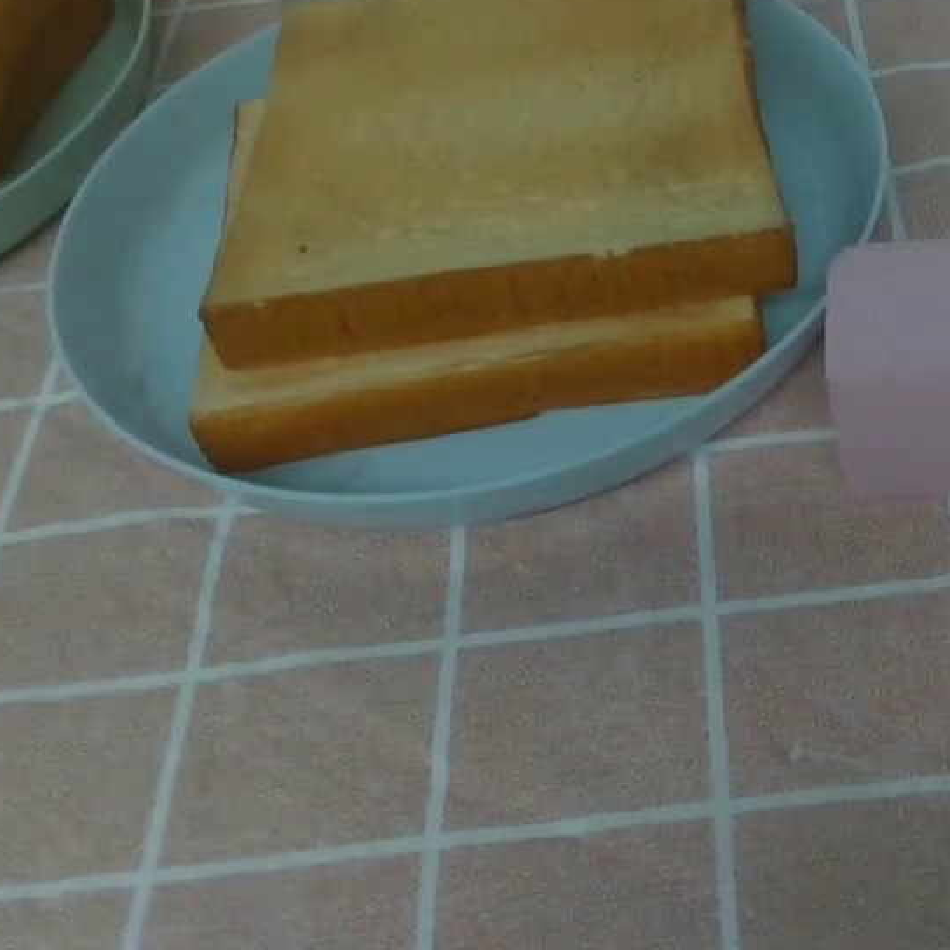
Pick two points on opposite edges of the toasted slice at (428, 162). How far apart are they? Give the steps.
True size ≈ 12.4 cm
Opposite edges: (240, 191), (758, 113)
Apparent size = √((758 − 240)² + (191 − 113)²) = 524 px
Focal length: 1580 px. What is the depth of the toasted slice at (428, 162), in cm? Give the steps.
Depth = focal length × true size ÷ apparent size = 1580 × 12.4 ÷ 524 = 37.4 cm
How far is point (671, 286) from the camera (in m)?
0.351
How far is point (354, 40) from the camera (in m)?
0.413
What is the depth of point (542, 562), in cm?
34.2
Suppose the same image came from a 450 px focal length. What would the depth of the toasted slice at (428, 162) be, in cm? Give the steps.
Depth = focal length × true size ÷ apparent size = 450 × 12.4 ÷ 524 = 10.6 cm
